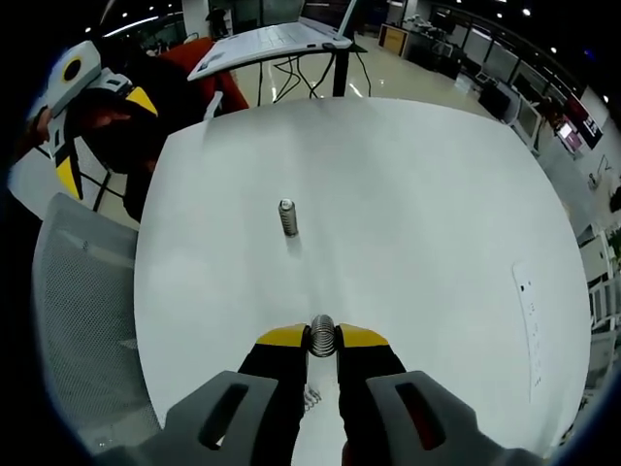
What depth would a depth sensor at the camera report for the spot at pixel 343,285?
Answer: roughly 0.212 m
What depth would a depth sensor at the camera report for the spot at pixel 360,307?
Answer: roughly 0.203 m
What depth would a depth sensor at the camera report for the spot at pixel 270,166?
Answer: roughly 0.278 m
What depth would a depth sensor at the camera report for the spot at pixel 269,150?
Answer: roughly 0.292 m
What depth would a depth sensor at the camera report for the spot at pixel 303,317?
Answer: roughly 0.197 m
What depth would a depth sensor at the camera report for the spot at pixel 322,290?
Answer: roughly 0.209 m
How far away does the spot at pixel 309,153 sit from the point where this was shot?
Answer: roughly 0.291 m
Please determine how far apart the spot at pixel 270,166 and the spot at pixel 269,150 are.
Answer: roughly 0.035 m
